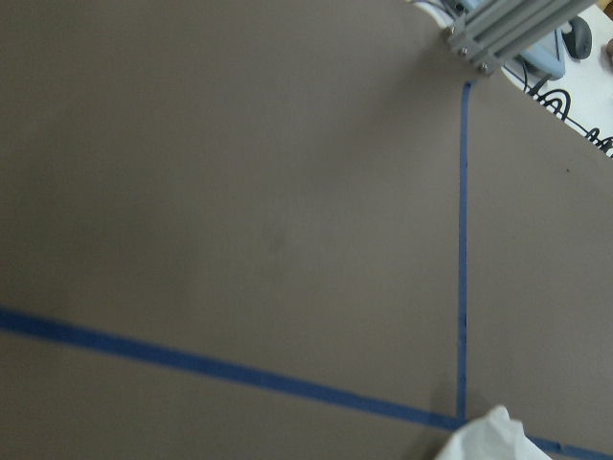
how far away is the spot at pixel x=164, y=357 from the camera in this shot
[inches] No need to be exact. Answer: 9 inches.
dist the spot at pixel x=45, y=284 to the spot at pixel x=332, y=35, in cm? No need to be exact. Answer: 29 centimetres.
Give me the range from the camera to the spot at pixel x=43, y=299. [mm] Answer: 209 millimetres.
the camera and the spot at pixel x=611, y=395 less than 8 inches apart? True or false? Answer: False.
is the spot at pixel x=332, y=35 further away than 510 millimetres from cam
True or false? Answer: False.
